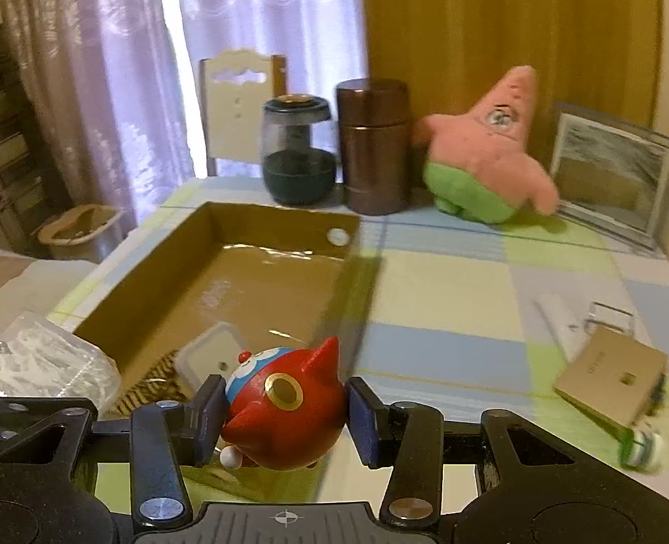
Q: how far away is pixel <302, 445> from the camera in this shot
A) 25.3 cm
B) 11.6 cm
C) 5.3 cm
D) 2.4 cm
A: B) 11.6 cm
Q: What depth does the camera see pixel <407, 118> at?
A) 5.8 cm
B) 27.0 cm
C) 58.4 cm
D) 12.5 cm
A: C) 58.4 cm
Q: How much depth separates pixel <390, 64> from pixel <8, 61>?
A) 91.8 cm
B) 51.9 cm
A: A) 91.8 cm
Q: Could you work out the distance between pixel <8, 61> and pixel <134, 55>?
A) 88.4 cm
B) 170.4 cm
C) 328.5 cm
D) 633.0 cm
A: A) 88.4 cm
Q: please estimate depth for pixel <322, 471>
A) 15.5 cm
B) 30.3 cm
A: B) 30.3 cm
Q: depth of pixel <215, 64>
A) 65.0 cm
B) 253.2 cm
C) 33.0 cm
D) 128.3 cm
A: D) 128.3 cm
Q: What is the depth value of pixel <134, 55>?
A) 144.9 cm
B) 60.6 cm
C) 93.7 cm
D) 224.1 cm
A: A) 144.9 cm
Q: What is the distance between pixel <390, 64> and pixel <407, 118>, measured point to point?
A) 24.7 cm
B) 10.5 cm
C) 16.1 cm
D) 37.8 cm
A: B) 10.5 cm
